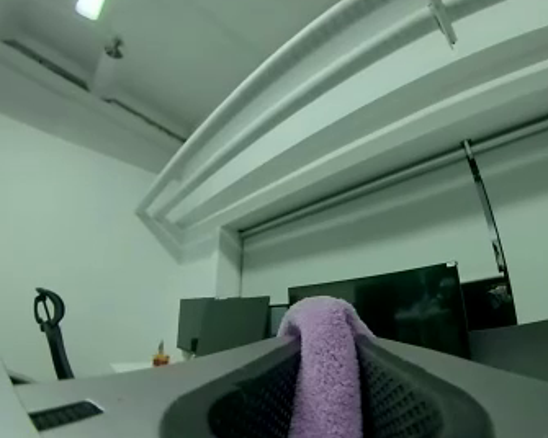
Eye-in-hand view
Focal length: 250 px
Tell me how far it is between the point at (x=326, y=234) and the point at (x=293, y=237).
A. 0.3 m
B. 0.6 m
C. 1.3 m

A

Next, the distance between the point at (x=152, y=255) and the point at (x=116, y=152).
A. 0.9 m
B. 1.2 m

B

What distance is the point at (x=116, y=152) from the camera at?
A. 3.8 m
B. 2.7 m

B

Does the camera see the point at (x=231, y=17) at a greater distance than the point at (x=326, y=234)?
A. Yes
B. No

A

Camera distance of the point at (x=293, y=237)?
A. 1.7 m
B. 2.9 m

A

